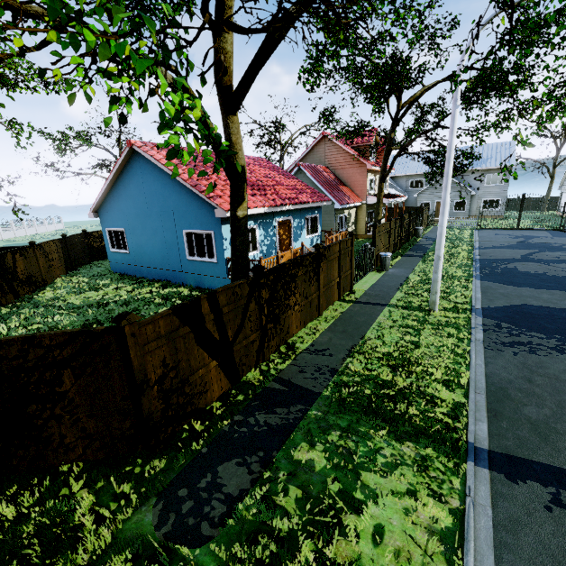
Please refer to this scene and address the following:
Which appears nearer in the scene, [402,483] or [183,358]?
[402,483]

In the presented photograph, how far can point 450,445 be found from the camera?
16.8 feet

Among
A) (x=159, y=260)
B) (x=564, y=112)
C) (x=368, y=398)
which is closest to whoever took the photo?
(x=368, y=398)

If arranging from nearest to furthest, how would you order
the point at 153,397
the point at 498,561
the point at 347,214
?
the point at 498,561
the point at 153,397
the point at 347,214

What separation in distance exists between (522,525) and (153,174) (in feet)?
52.3

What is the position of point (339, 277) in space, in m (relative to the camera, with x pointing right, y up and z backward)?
(2.27, 0.24, -11.67)

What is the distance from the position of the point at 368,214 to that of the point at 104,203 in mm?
21340

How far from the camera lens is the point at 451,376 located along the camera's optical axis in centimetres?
697

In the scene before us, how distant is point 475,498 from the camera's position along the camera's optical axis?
4272mm

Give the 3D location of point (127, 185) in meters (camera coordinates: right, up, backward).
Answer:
(-8.10, 5.09, -14.98)

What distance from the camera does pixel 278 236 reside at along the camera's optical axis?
15920mm

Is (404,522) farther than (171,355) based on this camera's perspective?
No

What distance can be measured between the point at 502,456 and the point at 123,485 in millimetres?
6307

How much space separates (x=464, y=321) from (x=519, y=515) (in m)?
6.85

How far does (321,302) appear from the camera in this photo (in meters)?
10.3

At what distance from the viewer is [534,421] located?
559cm

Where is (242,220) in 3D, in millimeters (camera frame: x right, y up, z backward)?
(-1065, 1659, -7627)

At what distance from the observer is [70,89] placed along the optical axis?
10.2 ft

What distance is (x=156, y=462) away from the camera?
4.98 m

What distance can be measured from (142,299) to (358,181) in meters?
21.2

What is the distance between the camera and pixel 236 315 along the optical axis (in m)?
6.55

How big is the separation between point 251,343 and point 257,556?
160 inches

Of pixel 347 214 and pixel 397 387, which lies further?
pixel 347 214
